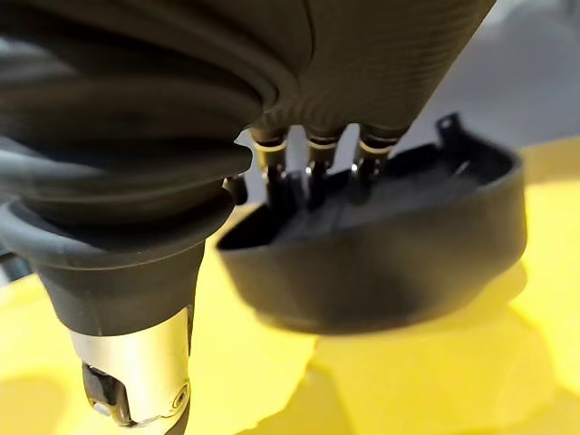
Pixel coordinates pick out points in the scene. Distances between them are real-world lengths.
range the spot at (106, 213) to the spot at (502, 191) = 14.4 cm
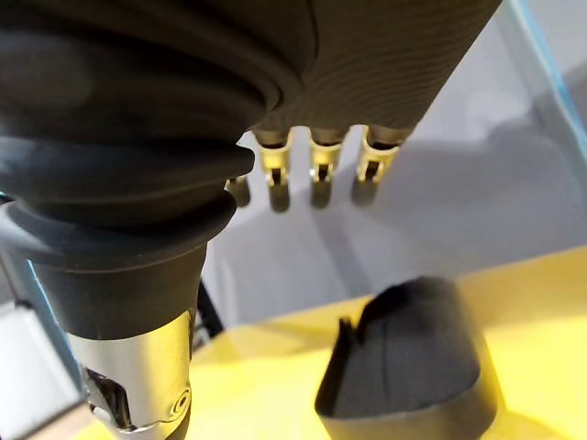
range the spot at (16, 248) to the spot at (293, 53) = 7.0 cm
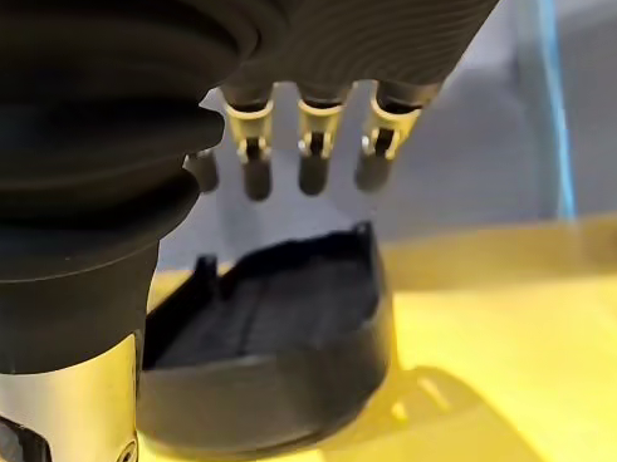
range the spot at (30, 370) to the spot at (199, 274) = 27.3 cm
